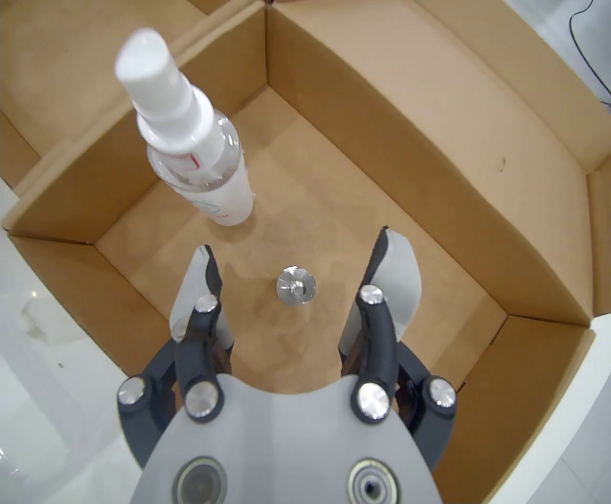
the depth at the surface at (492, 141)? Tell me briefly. Somewhere near 162 mm.
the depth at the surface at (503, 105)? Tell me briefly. Somewhere near 198 mm.
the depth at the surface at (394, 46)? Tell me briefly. Somewhere near 165 mm.
